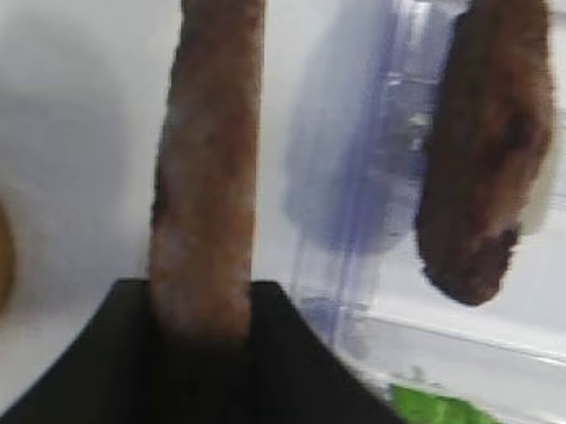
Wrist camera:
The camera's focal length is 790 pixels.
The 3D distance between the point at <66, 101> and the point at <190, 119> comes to 193 millimeters.
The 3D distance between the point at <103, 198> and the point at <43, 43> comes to 61 millimeters.
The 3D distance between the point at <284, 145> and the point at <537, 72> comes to 114 millimeters.
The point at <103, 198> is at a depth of 289 millimeters.
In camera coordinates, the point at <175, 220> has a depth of 102 millimeters.
